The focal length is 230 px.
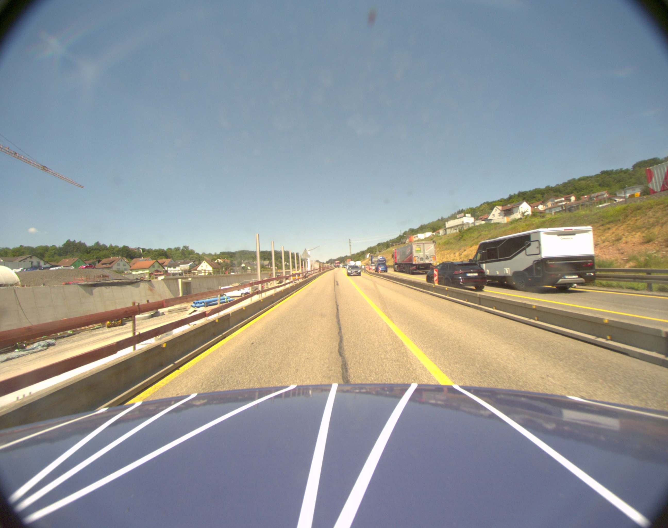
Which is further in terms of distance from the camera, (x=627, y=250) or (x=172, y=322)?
(x=172, y=322)

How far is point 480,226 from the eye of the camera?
1848 inches

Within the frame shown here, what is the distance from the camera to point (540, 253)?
9674mm

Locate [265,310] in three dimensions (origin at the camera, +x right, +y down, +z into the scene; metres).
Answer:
(-2.54, 1.58, 8.52)

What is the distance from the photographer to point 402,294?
1205 centimetres

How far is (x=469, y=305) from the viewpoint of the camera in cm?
770

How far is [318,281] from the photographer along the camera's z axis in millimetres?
24329

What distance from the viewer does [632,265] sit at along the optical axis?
12.8m

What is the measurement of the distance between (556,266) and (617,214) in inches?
621

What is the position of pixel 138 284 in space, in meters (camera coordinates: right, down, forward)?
(-27.74, 2.49, 33.00)

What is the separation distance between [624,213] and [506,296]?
16322 mm

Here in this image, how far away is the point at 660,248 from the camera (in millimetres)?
12855

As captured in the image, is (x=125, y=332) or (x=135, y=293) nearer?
(x=125, y=332)

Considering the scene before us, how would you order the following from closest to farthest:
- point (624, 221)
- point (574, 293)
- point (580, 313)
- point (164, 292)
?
point (580, 313) < point (574, 293) < point (624, 221) < point (164, 292)

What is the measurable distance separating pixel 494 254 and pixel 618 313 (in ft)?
20.5

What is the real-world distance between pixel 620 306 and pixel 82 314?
132 ft

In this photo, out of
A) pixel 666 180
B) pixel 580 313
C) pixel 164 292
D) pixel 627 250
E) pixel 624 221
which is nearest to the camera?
pixel 580 313

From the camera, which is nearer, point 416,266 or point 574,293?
point 574,293

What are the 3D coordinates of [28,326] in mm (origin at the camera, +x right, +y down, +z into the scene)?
(-26888, 5228, 20580)

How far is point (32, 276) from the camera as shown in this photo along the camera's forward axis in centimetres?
4923

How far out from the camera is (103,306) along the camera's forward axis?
89.8 feet

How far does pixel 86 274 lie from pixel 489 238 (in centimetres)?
8220

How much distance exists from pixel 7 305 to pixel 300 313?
28.5 m
